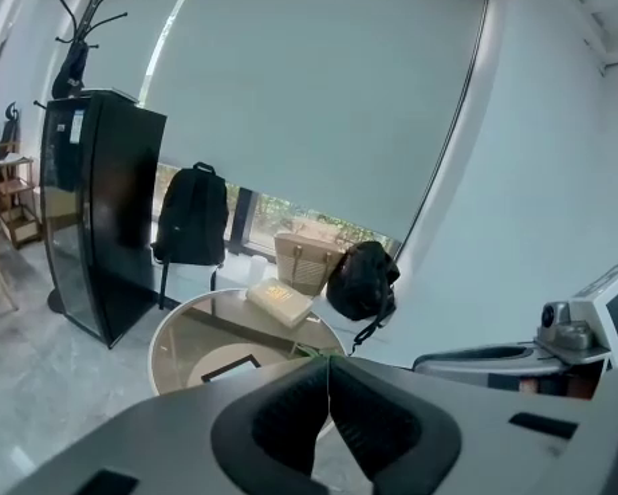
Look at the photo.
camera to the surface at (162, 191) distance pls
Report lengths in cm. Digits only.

116.2

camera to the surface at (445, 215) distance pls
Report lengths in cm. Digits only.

79.5

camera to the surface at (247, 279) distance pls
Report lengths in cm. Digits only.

103.2

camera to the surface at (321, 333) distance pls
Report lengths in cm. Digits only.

77.6

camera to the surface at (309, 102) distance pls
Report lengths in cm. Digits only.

90.6

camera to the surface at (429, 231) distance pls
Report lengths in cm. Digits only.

90.0

